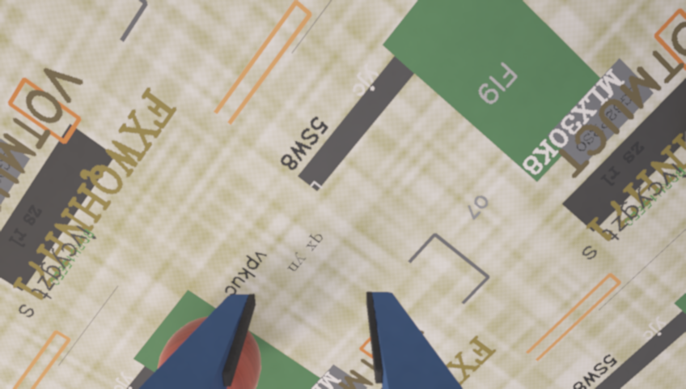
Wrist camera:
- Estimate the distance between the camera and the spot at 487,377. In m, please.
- 0.217 meters
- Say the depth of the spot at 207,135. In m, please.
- 0.180 meters
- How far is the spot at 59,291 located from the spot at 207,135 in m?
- 0.102 meters
